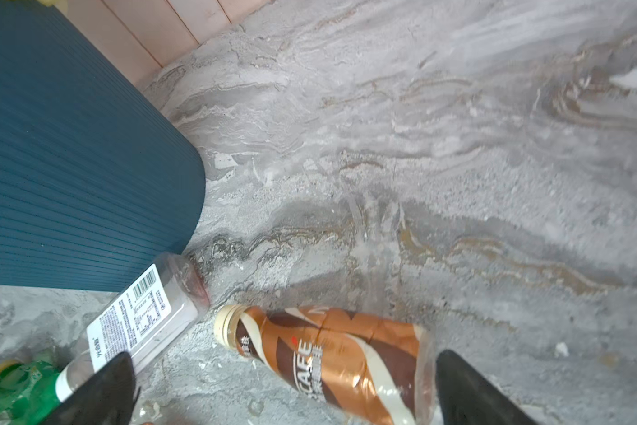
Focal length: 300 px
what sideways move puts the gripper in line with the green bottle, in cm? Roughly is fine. 26 cm left
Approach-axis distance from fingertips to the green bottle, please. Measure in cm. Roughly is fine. 13 cm
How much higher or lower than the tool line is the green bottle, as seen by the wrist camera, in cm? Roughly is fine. 23 cm down
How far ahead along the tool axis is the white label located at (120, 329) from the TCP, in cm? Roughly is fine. 14 cm
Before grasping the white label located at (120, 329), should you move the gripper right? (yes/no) No
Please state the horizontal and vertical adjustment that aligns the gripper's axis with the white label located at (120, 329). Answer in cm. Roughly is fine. 15 cm left / 14 cm down
